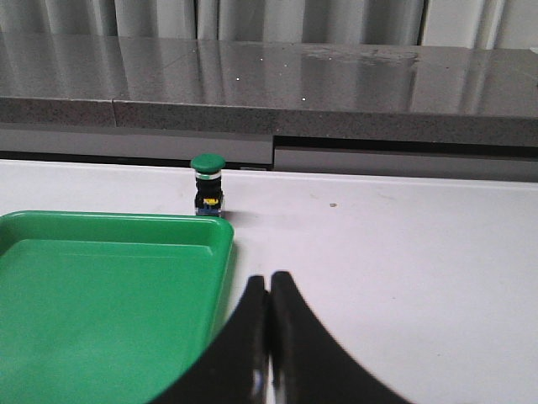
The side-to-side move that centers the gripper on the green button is 6.8 cm to the left.
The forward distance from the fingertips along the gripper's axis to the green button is 33.0 cm.
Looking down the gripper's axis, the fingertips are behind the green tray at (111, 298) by 21.6 cm.
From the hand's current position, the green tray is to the left.
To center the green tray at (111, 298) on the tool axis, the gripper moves 14.3 cm to the left and 14.8 cm down.
